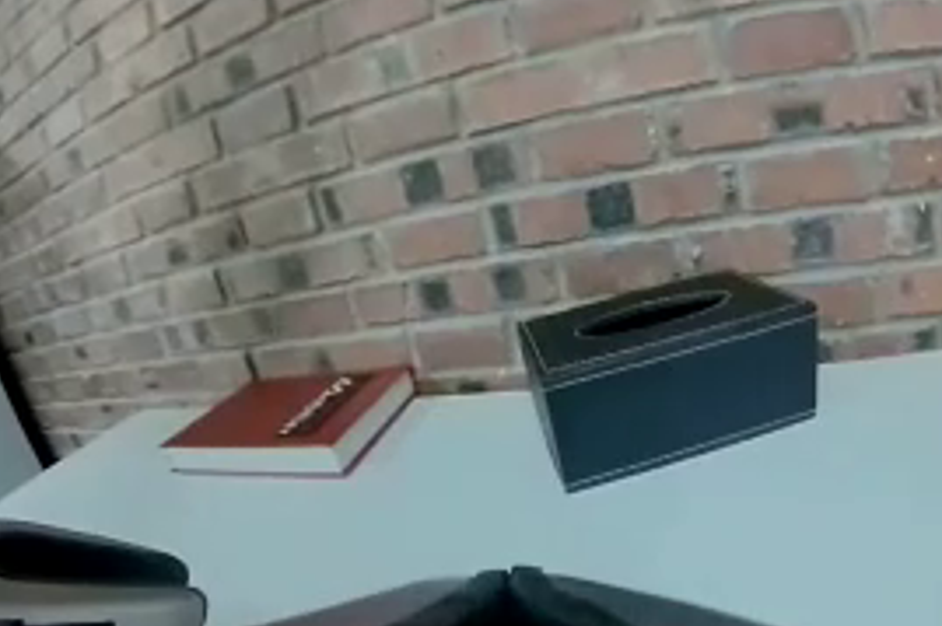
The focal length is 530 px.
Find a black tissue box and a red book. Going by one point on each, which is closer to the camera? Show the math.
Black tissue box: pixel (653, 379), depth ≈ 33.3 cm
Red book: pixel (288, 421), depth ≈ 48.8 cm
Comparison: 33.3 < 48.8
Closer: black tissue box
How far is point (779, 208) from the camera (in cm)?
42.4
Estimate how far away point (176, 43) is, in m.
0.512
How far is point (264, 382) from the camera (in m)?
0.617
